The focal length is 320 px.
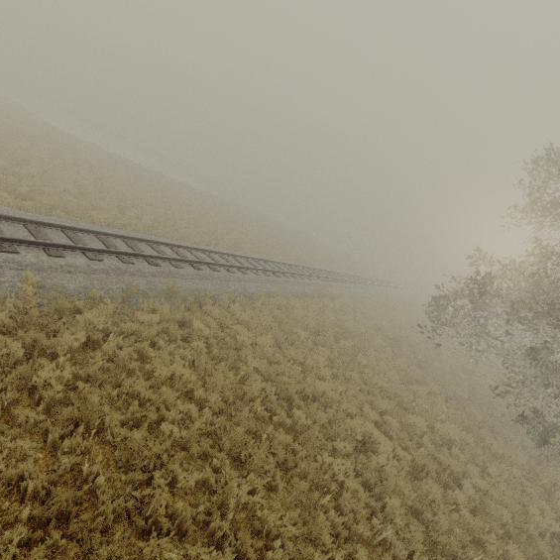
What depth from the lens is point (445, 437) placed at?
35.2 feet

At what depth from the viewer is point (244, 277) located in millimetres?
15385

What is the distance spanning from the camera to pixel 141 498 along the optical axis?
4.65m

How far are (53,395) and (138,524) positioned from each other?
2545 mm

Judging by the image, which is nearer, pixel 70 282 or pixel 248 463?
pixel 248 463

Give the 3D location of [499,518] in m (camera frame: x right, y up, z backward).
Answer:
(5.43, -5.95, -8.03)

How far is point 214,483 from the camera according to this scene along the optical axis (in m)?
5.00

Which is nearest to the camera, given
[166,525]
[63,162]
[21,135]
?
[166,525]

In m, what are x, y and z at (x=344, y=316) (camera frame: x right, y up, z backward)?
(3.73, -2.17, -18.64)

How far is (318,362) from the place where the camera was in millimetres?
11429

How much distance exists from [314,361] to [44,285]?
821 cm

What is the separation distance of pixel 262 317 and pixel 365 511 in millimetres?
7241

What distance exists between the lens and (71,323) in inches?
269

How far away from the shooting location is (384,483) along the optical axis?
22.0 feet

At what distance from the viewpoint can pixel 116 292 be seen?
870 cm

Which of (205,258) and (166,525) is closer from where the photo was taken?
(166,525)

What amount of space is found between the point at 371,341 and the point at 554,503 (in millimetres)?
8577

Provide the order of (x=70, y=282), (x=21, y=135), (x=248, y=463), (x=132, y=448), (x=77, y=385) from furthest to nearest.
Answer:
(x=21, y=135) > (x=70, y=282) > (x=248, y=463) > (x=77, y=385) > (x=132, y=448)

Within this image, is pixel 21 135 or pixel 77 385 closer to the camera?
pixel 77 385

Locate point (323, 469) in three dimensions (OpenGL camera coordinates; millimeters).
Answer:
(906, -3976, -6621)

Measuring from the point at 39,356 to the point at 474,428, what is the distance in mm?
14217

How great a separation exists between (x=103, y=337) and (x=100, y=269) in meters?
2.73

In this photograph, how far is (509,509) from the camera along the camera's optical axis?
837cm
